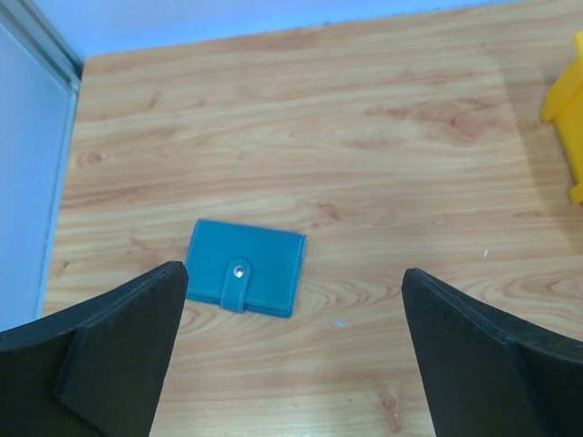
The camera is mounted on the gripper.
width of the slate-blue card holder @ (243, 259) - 0.103 meters
